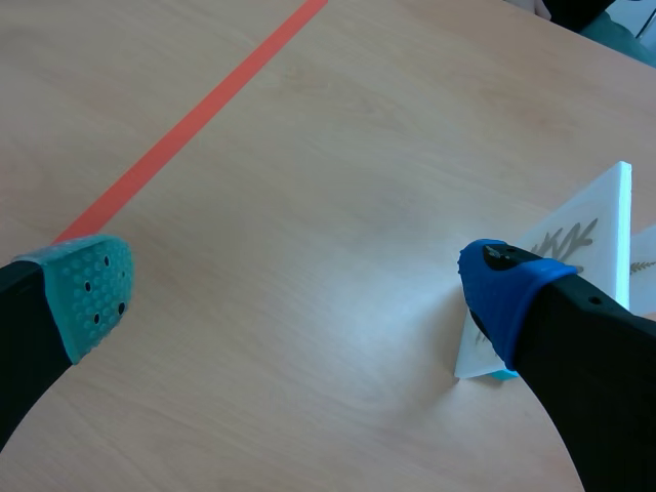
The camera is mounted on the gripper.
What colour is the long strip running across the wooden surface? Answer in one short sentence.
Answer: The strip is red.
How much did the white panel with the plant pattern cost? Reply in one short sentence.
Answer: I can't tell its price from the photo.
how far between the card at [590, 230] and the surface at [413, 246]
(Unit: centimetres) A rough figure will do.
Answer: 15 cm
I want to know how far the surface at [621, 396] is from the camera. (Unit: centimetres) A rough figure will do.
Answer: 6 cm
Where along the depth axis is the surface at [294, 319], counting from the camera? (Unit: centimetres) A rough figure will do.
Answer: 30 cm
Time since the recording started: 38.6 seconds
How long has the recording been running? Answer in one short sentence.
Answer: The recording has been running for 38.6 seconds.
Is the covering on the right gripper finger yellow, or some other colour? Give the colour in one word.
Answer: Blue
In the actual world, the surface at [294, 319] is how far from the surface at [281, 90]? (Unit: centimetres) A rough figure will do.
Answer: 23 cm
